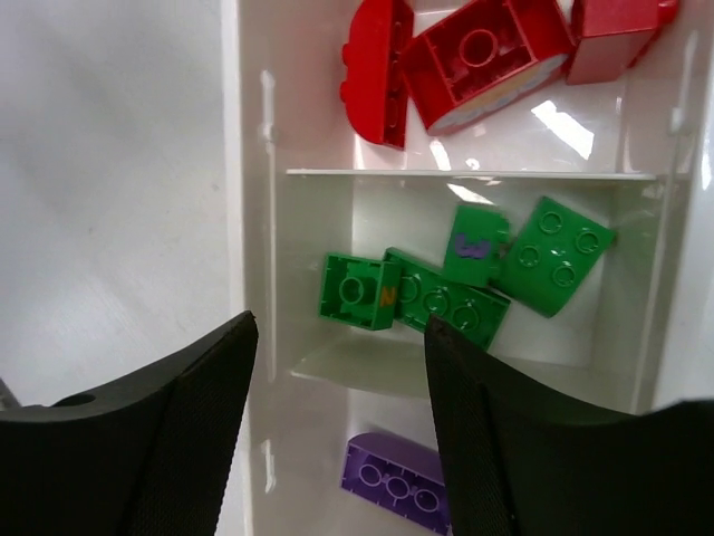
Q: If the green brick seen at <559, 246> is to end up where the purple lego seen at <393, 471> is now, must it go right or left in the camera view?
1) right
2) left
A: 2
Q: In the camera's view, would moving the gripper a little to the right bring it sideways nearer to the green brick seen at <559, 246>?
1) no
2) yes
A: 2
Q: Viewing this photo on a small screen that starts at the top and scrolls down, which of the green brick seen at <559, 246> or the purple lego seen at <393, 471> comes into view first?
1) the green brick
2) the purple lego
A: 1
